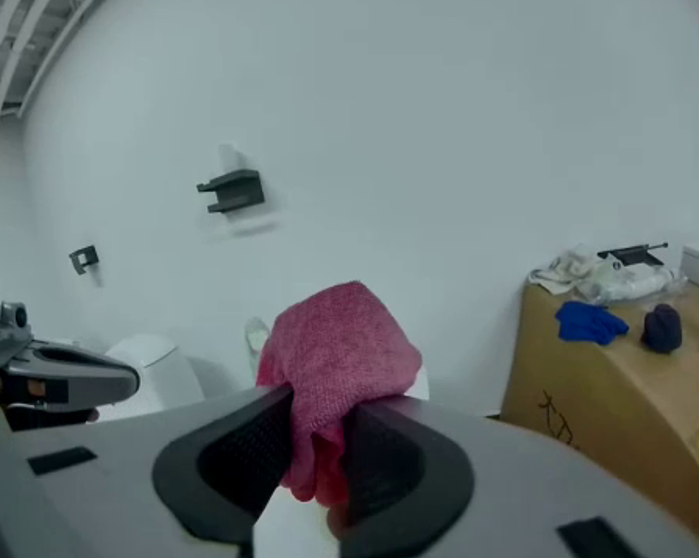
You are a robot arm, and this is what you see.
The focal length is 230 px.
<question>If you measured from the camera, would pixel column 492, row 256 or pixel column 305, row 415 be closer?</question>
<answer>pixel column 305, row 415</answer>
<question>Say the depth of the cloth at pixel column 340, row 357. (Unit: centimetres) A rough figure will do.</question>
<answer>10</answer>
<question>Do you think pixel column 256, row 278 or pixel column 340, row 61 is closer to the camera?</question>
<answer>pixel column 340, row 61</answer>
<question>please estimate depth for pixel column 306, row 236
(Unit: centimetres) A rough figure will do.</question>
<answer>65</answer>
